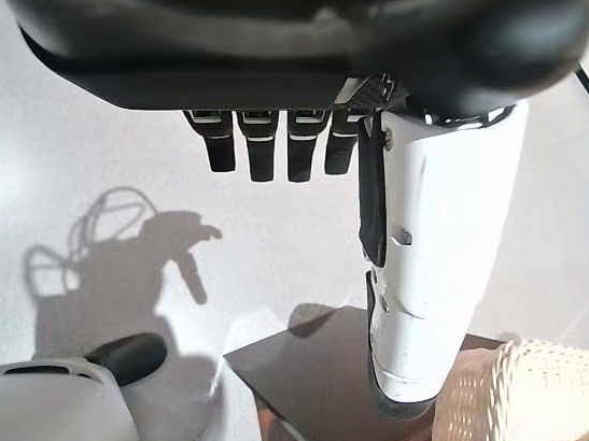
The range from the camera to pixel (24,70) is 53 cm.
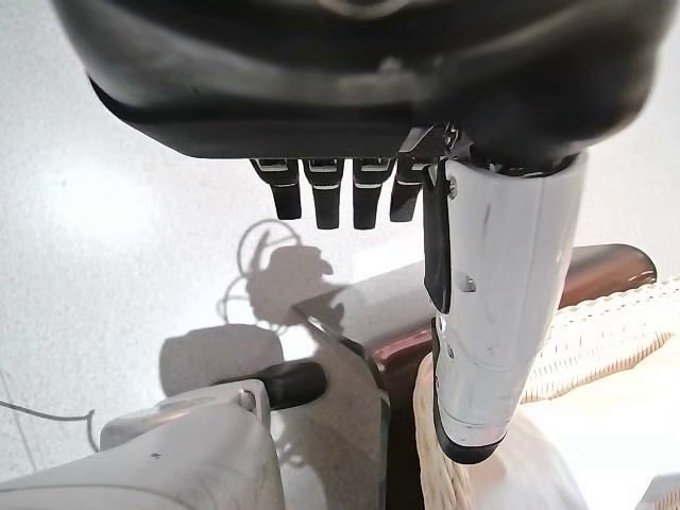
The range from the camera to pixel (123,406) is 49 cm.
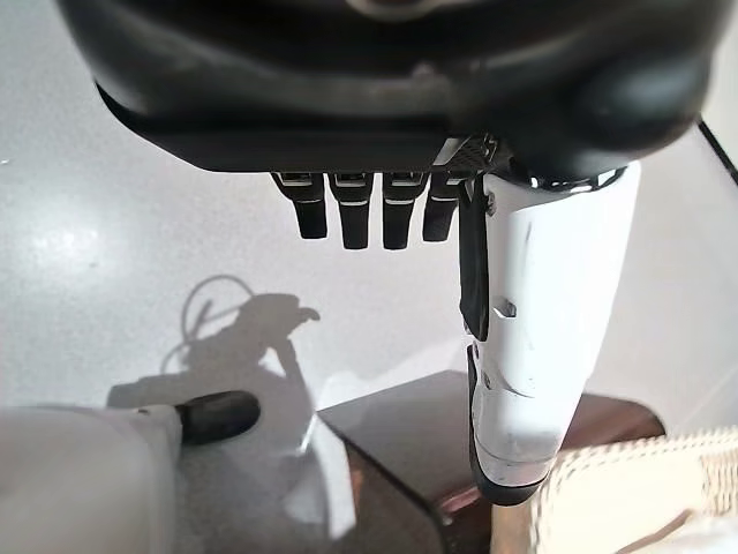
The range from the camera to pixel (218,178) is 64 cm.
